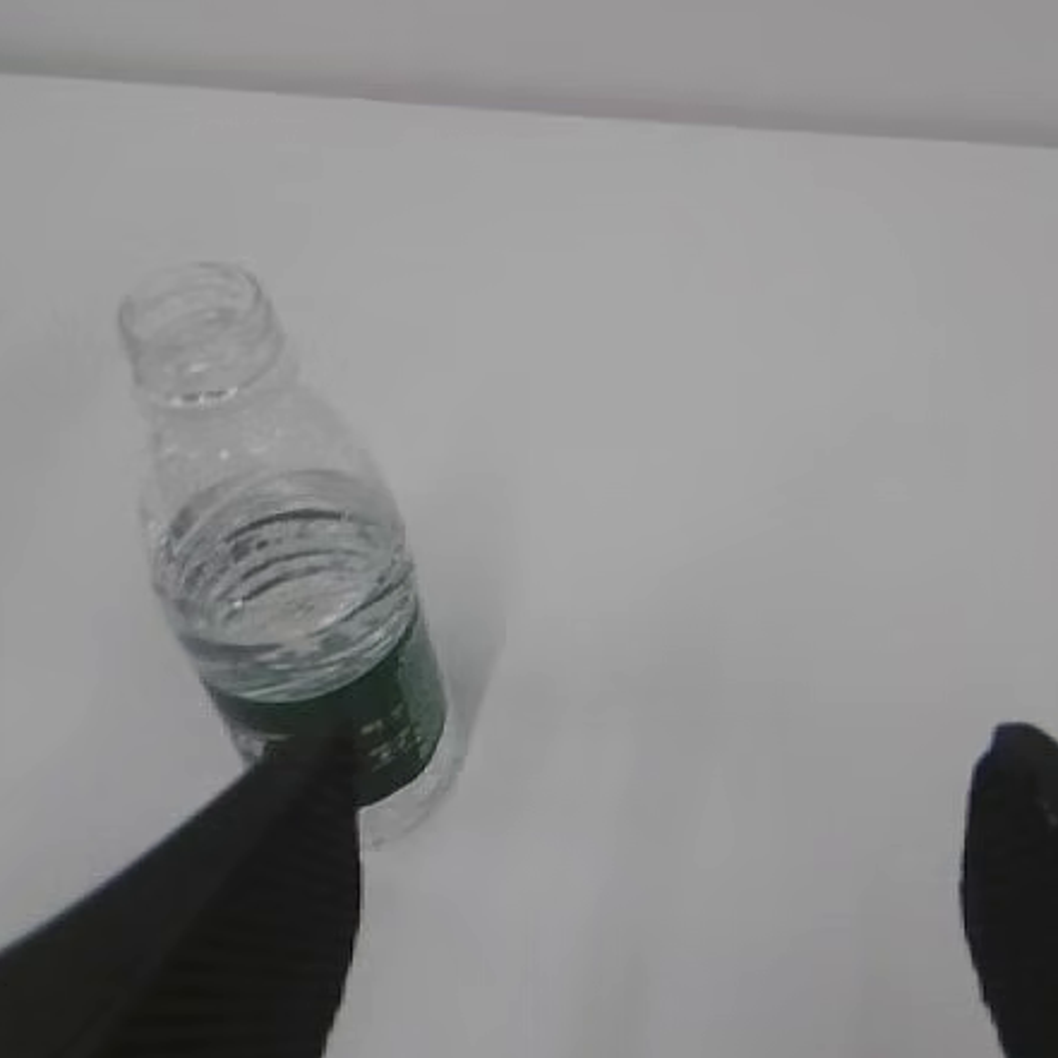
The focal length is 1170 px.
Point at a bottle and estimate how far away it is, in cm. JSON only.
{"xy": [289, 591], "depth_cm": 27.0}
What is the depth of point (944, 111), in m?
0.597
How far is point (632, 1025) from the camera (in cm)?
30.6
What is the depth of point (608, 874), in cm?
33.4
